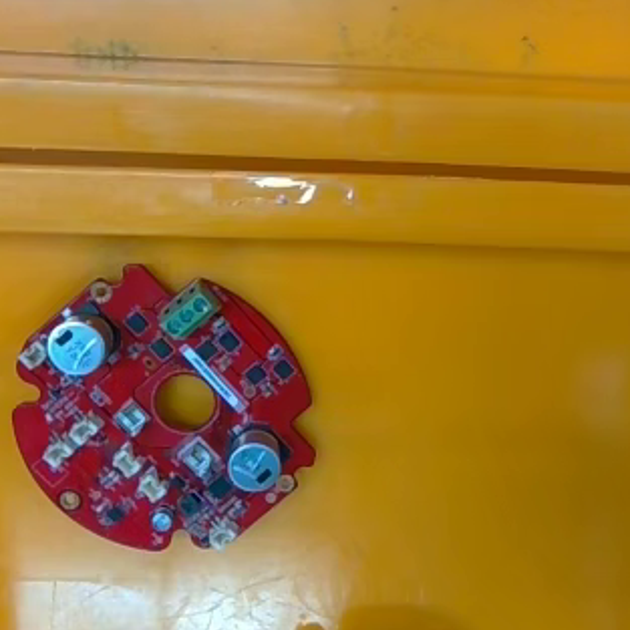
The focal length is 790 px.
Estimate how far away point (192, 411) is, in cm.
25.8
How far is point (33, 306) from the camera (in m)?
0.25
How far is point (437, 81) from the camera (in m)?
0.23
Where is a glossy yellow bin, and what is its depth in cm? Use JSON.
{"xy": [596, 272], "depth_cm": 25.0}
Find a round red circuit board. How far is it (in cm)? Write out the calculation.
Position in the image: (107, 451)
Edges: (69, 302), (253, 523)
Apparent span = sqrt((253 - 69)^2 + (523 - 302)^2) = 288 px
Physical span ≈ 9.1 cm
Depth = focal length * physical span / apparent span = 790 * 9.1 / 288 = 25.0 cm
